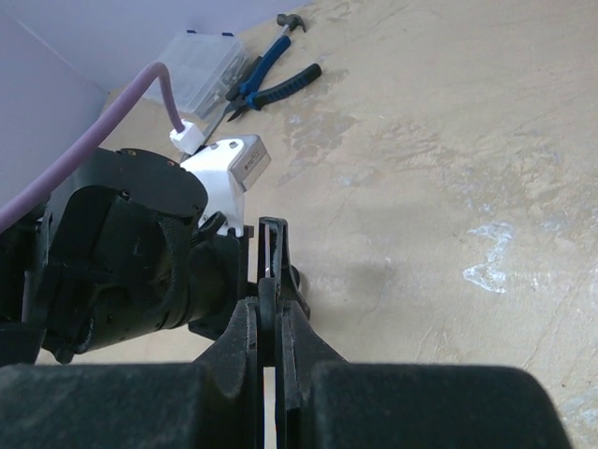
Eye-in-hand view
distance camera to point (89, 169) (centimeters) = 17.6
point (540, 340) observed depth (centimeters) = 28.4
point (191, 200) range from camera (centimeters) = 20.2
3D dist point (191, 200) to point (135, 238) (centimeters) = 3.3
dist point (120, 70) to point (540, 340) (centimeters) = 87.6
measured depth of point (137, 354) (centimeters) = 47.2
